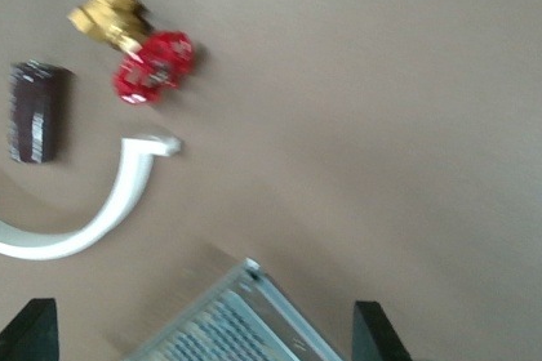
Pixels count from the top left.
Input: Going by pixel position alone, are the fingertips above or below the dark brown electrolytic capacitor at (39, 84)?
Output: Below
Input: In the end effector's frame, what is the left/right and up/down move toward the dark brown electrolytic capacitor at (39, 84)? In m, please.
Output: Left: 0.112 m; up: 0.083 m
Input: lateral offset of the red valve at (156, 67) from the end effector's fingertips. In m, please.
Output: Left: 0.034 m
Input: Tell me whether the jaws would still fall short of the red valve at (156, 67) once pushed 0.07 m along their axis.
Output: Yep
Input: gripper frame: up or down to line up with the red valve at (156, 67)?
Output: Up
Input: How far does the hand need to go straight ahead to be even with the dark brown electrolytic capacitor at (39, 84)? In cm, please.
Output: Around 15.1 cm
